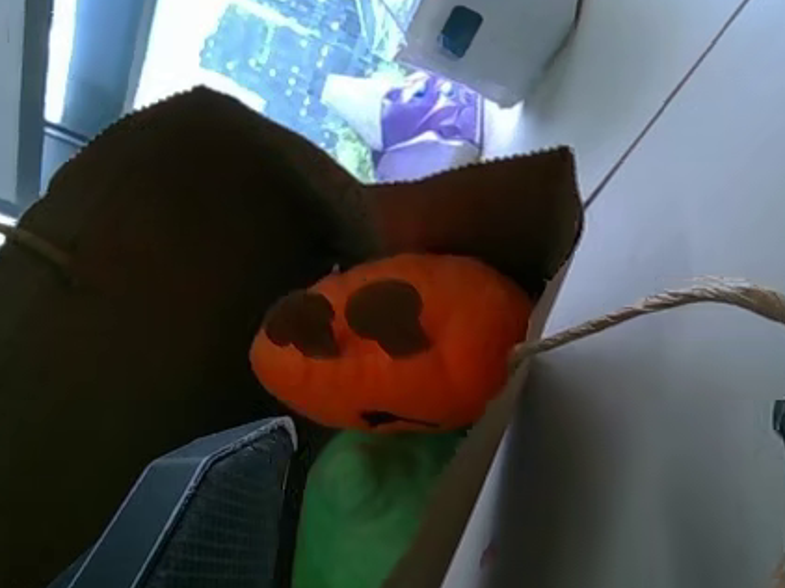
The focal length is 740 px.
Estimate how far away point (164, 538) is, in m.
0.067
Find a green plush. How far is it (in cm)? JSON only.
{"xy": [371, 481], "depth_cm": 22.4}
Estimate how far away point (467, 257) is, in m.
0.224
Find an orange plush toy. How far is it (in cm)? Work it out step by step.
Position in the image: (397, 343)
Edges: (255, 342), (519, 342)
Apparent span = 519 − 255 = 264 px
Actual span ≈ 7.7 cm
Distance from the camera = focal length × actual span ÷ apparent span = 740 × 7.7 ÷ 264 = 21.6 cm
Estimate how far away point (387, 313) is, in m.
0.205
